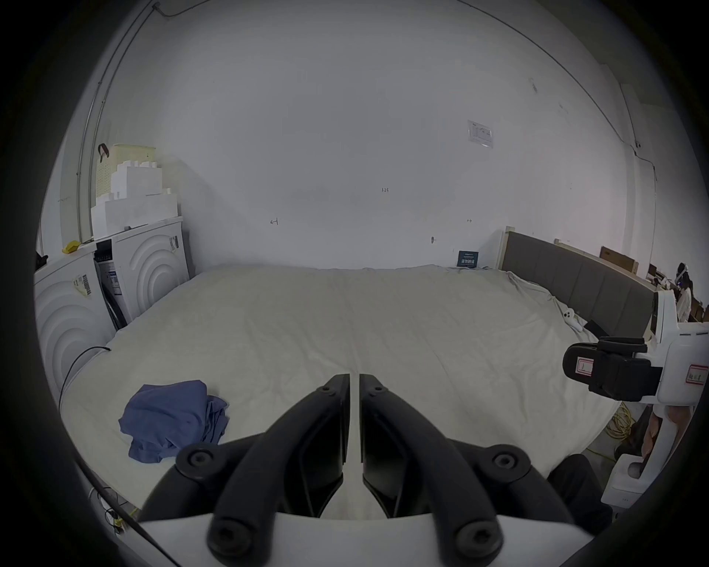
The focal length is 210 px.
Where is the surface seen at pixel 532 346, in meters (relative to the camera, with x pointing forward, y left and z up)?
(0.522, -0.599, -0.209)

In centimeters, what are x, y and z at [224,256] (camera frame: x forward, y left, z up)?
(117.8, 83.8, 18.0)

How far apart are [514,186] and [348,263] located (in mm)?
1405

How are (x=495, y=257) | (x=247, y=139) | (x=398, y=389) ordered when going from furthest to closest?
(x=495, y=257) → (x=247, y=139) → (x=398, y=389)

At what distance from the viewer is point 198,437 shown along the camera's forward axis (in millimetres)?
220

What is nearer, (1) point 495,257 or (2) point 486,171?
(2) point 486,171

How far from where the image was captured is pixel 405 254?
1.300 meters

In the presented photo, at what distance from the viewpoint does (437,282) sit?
1.013m

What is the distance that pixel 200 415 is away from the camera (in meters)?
0.249

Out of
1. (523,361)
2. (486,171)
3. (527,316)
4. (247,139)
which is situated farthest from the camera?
(486,171)

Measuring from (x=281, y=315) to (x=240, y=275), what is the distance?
0.490 metres

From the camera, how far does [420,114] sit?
97.3 centimetres

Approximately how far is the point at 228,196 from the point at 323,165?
23.88 inches

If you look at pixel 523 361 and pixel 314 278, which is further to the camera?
pixel 314 278

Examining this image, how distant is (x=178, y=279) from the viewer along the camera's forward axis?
0.952m

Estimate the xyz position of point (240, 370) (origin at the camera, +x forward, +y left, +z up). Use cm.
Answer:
(42.7, 27.3, -20.5)

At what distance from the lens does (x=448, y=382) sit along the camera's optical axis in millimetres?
431

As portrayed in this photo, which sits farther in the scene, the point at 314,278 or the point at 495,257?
the point at 495,257

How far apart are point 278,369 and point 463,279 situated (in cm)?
102.5

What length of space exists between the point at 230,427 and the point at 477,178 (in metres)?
1.690

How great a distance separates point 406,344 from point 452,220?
1031 millimetres

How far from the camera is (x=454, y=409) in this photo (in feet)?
1.178

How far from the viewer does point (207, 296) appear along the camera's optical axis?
29.18 inches
